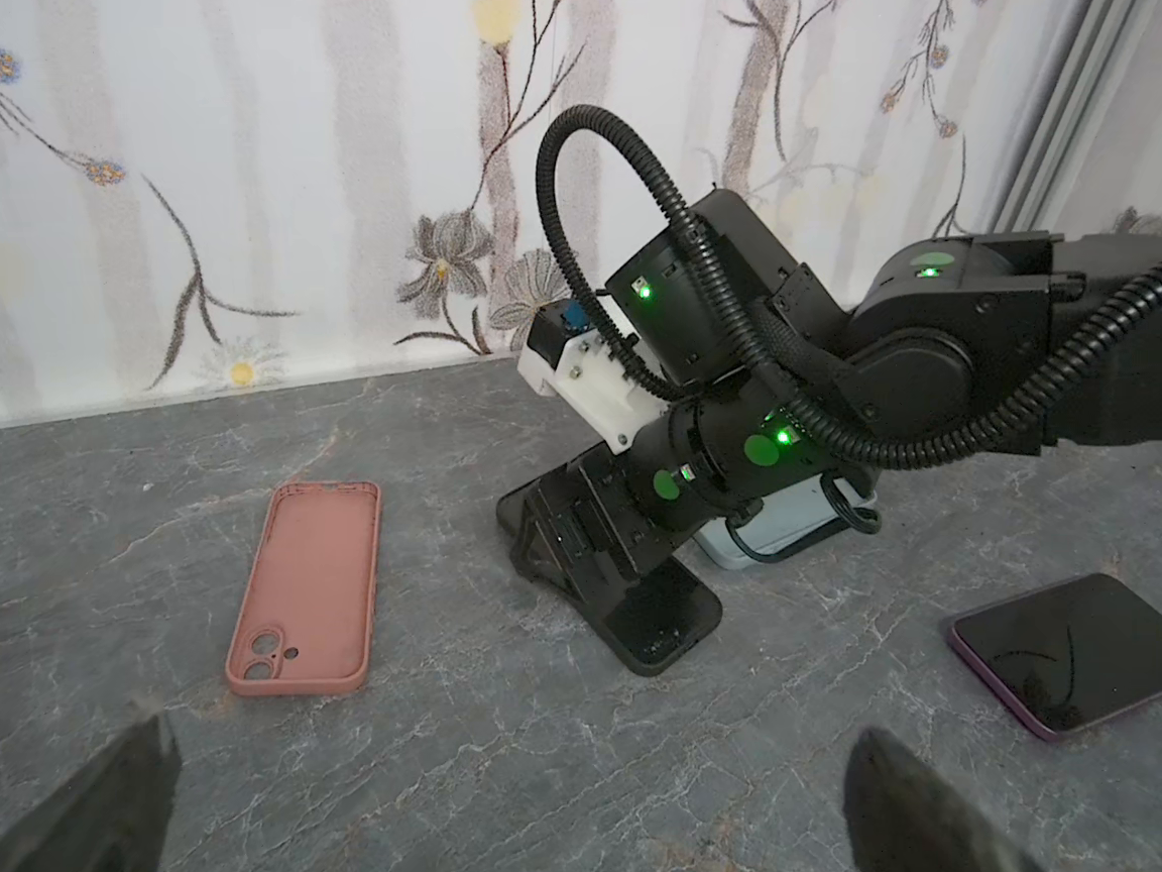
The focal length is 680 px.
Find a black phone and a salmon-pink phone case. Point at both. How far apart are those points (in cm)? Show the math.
Black phone: pixel (1074, 654), depth ≈ 39.7 cm
Salmon-pink phone case: pixel (301, 645), depth ≈ 38.1 cm
Difference across the image ≈ 44.9 cm
Depth difference = 39.7 − 38.1 = 1.6 cm
Total distance = √(difference across the image² + depth difference²) = √(44.9² + 1.6²) = 44.9 cm
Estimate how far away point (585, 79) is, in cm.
59.0
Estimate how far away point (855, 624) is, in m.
0.42
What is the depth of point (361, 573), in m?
0.42
